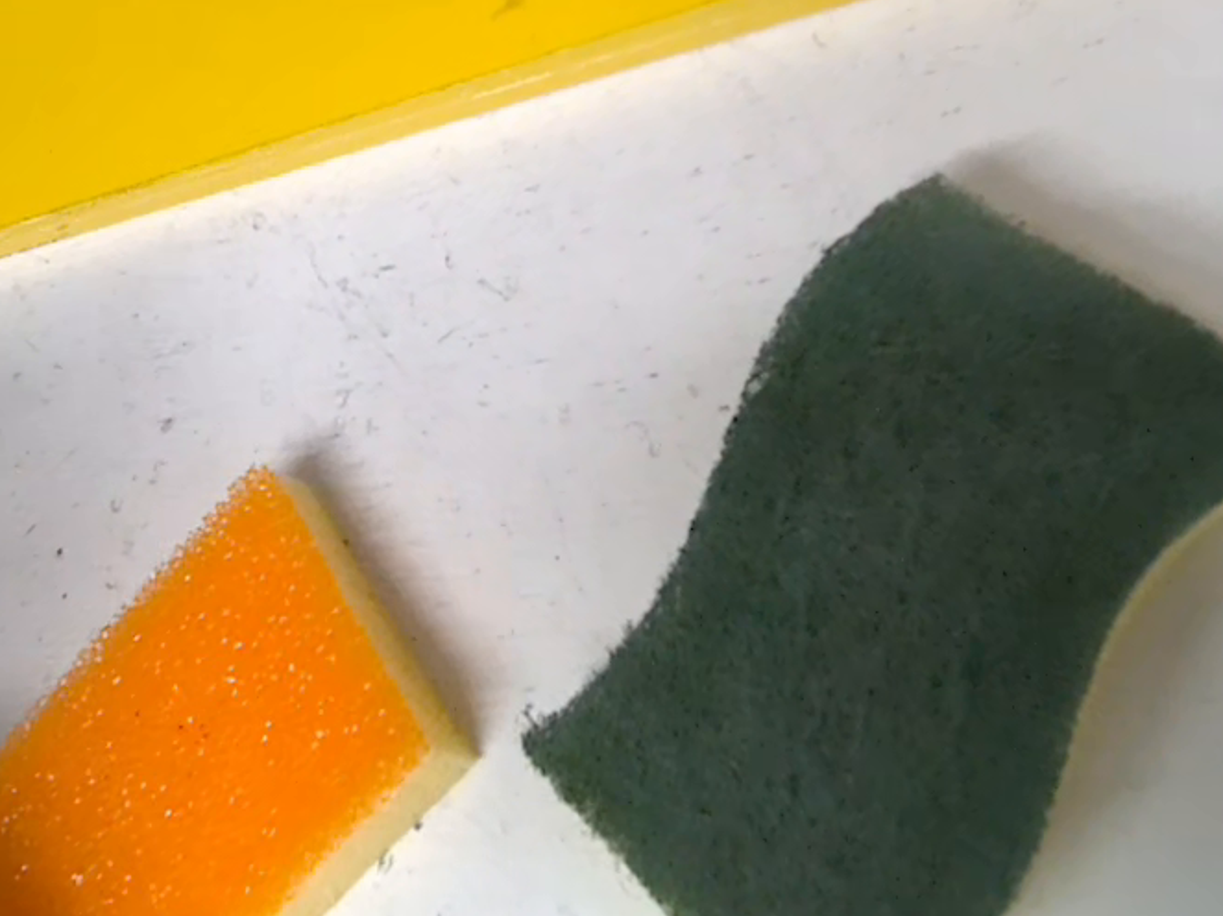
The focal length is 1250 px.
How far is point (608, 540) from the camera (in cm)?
23.2
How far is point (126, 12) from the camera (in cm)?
32.8
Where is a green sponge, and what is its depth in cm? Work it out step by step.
Position in the image: (998, 425)
Opposite edges: (704, 496), (1067, 744)
Size in the image = √((1067 − 704)² + (744 − 496)²) = 440 px
True size ≈ 6.1 cm
Depth = focal length × true size / size in the image = 1250 × 6.1 / 440 = 17.3 cm
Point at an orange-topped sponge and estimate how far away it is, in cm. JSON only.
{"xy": [235, 748], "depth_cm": 23.8}
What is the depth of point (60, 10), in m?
0.34
